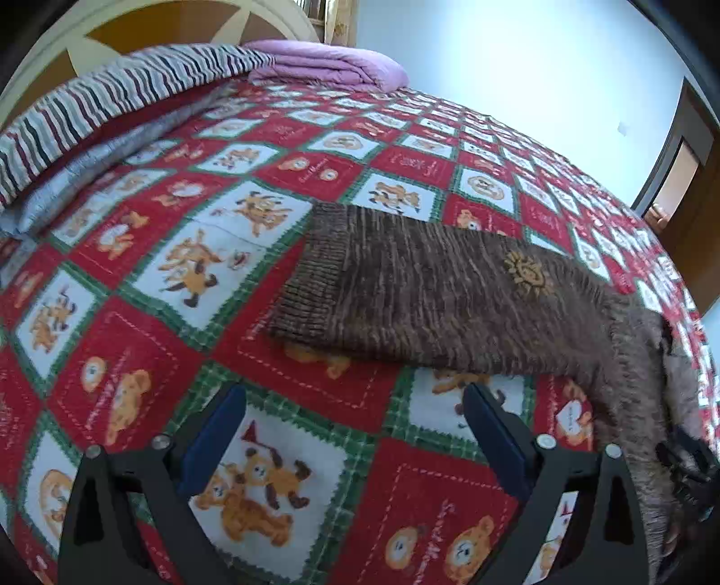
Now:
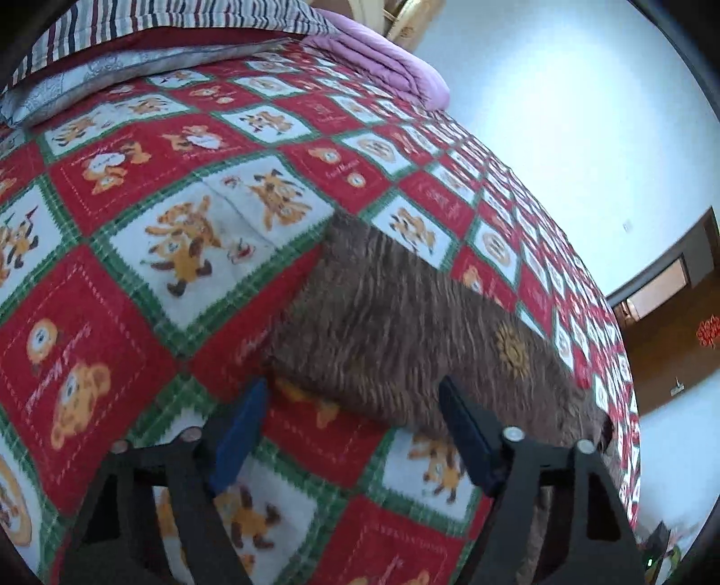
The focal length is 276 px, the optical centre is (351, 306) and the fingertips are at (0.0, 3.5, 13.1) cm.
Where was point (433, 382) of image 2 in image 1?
[440, 316]
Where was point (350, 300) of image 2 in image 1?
[340, 268]
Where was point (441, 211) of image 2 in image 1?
[420, 173]
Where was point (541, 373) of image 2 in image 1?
[570, 288]
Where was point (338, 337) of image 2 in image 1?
[334, 299]
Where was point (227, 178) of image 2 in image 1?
[213, 211]
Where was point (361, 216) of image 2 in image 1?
[340, 201]
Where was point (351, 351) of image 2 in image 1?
[350, 307]
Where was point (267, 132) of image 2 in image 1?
[240, 165]
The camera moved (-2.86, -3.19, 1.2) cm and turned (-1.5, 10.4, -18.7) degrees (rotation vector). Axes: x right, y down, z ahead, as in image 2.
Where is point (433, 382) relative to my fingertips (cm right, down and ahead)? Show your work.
In image 1: (440, 316)
Lens distortion: small
Corrected for the turn = (440, 316) rotated by (1.5, -10.4, 18.7) degrees = (382, 328)
Parallax in y = 328 - 382 = -54 px
Pixels from centre = 328 - 306 = 22 px
Depth = (focal length * move down - pixels from centre * move ahead) / parallax = (276 * (-3.19) - 22 * 1.2) / (-54) = (-880.44 - 26.4) / (-54) = -906.84 / (-54) = 16.8 cm
Right of the camera ~ 5.3 cm
Down from the camera ~ 4.9 cm
Offset = (right, down, depth) - fingertips = (5.3, 4.9, 16.8) - (0.0, 3.5, 13.1) = (5.3, 1.4, 3.7) cm
Between the fingers? no
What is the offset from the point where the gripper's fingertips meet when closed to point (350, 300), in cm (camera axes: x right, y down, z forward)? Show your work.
In image 1: (340, 268)
Lens distortion: small
Corrected for the turn = (340, 268) rotated by (1.5, -10.4, 18.7) degrees = (304, 250)
Parallax in y = 250 - 300 = -50 px
Pixels from centre = 250 - 306 = -56 px
Depth = (focal length * move down - pixels from centre * move ahead) / parallax = (276 * (-3.19) - (-56) * 1.2) / (-50) = (-880.44 - (-67.2)) / (-50) = -813.24 / (-50) = 16.3 cm
Right of the camera = (x - centre x) * depth / focal length = (350 - 351) * 16.3 / 276 = -0.1 cm
Down from the camera = (y - centre y) * depth / focal length = (300 - 306) * 16.3 / 276 = -0.4 cm
Offset = (right, down, depth) - fingertips = (-0.1, -0.4, 16.3) - (0.0, 3.5, 13.1) = (-0.1, -3.9, 3.2) cm
Between the fingers? no
